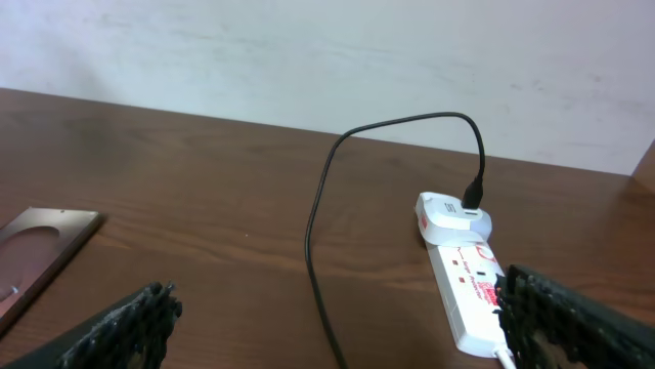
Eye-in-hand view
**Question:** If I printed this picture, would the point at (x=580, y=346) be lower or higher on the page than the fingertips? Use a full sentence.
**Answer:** The point at (x=580, y=346) is lower in the picture.

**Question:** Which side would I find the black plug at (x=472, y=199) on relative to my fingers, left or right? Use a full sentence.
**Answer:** Horizontally, the black plug at (x=472, y=199) is offset from the gripper to the right.

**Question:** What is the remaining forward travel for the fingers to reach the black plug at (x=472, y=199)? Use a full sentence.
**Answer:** The remaining forward travel before the fingers are even with the black plug at (x=472, y=199) is 23.4 cm.

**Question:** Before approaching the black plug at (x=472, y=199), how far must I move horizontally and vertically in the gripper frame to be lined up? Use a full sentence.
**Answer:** In the gripper's own frame, pointing the fingers straight at the black plug at (x=472, y=199) calls for a shift of 15.1 cm to the right and 8.7 cm down.

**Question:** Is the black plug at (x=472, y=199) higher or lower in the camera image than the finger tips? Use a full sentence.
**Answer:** In the camera image, the black plug at (x=472, y=199) appears higher than the finger tips.

